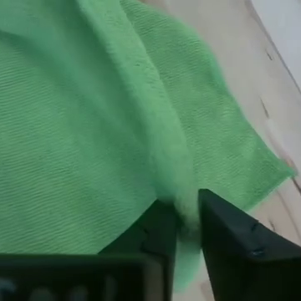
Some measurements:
lateral move to align with the towel at <180, 199>:
left 0.4cm
